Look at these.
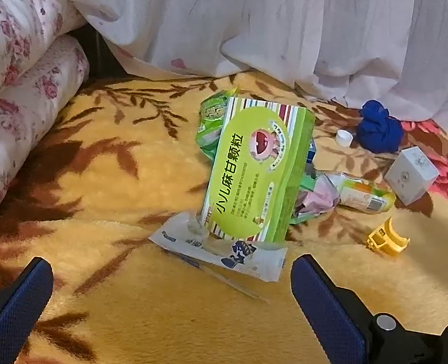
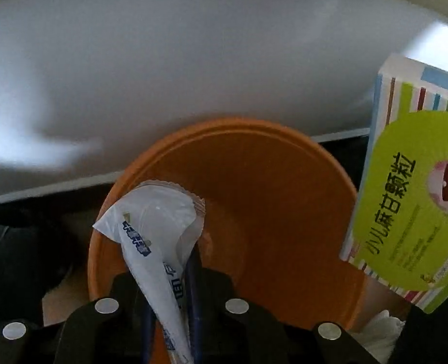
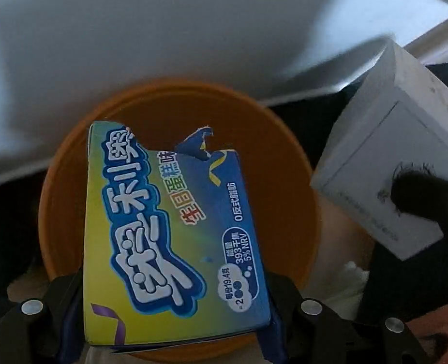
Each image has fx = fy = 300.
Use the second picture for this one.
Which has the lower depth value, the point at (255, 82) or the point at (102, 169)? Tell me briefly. The point at (255, 82), I think.
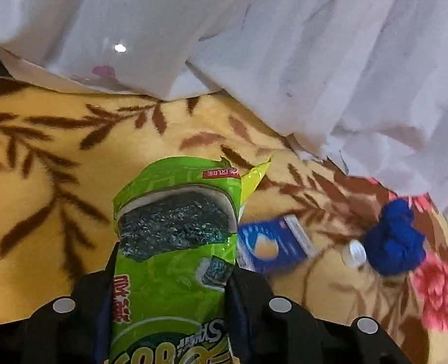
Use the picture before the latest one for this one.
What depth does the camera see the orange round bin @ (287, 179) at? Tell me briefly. Somewhere near 29.5cm.
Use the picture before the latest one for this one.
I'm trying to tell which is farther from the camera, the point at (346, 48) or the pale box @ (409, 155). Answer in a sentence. That would be the point at (346, 48).
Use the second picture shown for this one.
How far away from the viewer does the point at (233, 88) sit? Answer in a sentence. It's about 21.8cm away.
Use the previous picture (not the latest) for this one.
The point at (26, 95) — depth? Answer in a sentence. It's 18.3cm away.
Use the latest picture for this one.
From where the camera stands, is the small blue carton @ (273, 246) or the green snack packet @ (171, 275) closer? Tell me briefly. Looks like the green snack packet.
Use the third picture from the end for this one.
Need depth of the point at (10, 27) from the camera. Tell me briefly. About 8.9cm from the camera.
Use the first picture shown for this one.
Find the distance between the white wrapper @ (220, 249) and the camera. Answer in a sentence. That's 25.1cm.
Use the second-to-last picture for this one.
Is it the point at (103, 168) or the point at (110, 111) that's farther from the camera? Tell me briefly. Farther: the point at (110, 111)
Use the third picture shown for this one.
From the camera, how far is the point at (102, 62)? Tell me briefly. 19.4cm, roughly.
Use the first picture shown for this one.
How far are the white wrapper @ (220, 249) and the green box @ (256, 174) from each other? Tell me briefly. Best guess: 7.5cm.
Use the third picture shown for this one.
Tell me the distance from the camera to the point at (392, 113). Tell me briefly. About 8.1cm from the camera.
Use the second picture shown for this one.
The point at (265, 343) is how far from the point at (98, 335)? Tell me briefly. Straight line: 4.2cm.
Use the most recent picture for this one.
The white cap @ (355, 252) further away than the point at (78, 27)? yes
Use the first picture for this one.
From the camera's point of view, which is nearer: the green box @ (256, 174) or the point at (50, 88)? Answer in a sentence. The green box @ (256, 174) is closer to the camera.
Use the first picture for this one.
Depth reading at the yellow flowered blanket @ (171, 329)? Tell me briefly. 19.6cm, roughly.
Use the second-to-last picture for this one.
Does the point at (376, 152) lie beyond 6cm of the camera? yes
